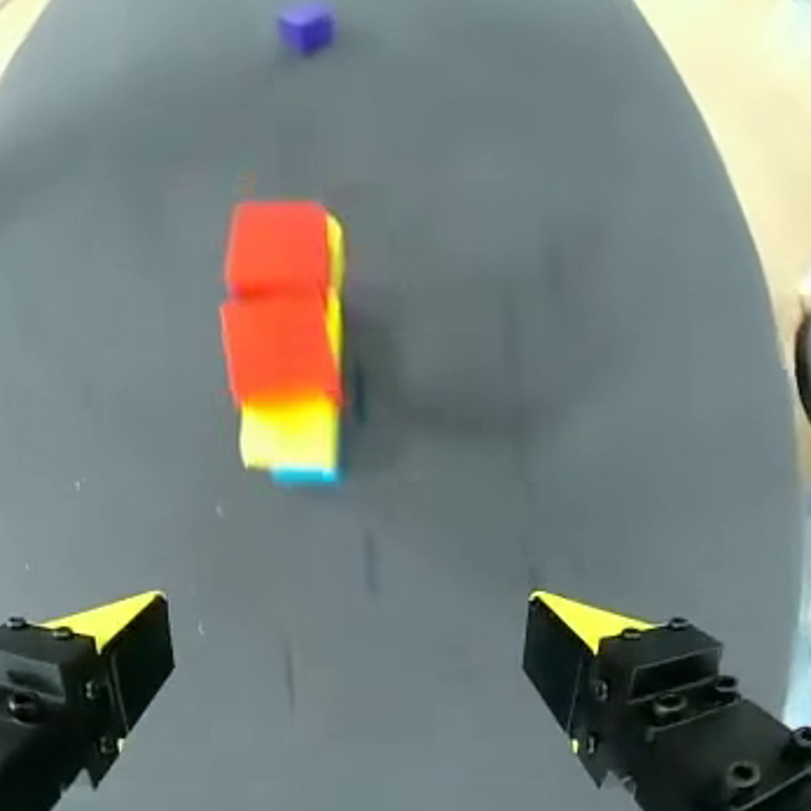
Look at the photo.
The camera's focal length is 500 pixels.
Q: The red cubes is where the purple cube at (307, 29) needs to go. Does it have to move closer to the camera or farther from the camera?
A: Closer
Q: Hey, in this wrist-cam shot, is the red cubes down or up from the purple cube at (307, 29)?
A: Down
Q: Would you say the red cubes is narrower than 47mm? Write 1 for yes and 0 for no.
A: 1
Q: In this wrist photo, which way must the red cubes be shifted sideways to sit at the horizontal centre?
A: Right
